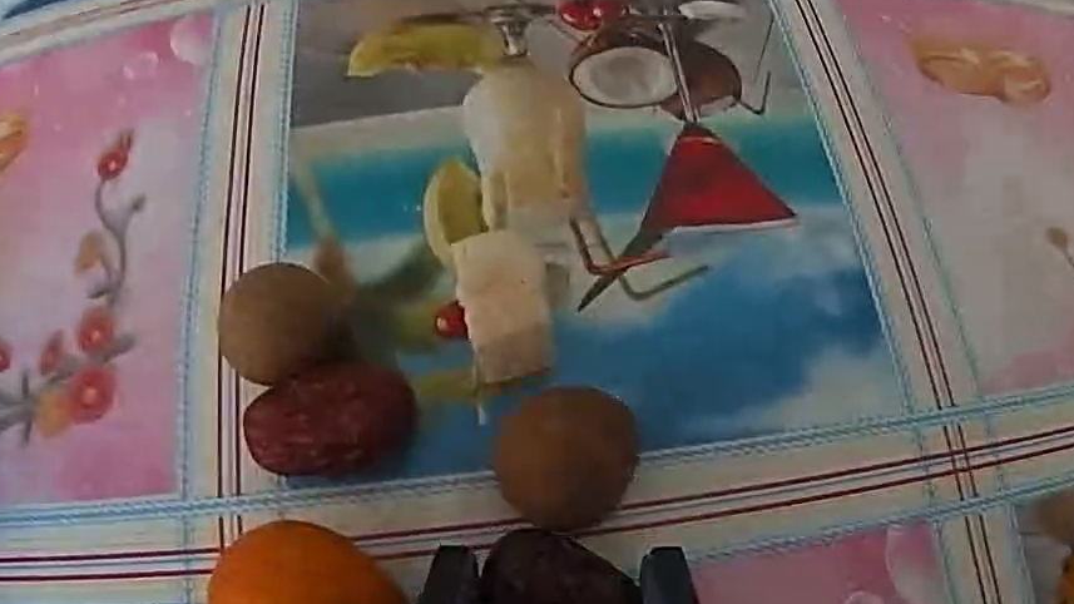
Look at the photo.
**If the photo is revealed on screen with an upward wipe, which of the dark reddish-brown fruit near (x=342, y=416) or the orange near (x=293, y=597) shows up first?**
The orange

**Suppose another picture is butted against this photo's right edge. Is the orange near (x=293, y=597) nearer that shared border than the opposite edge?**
No

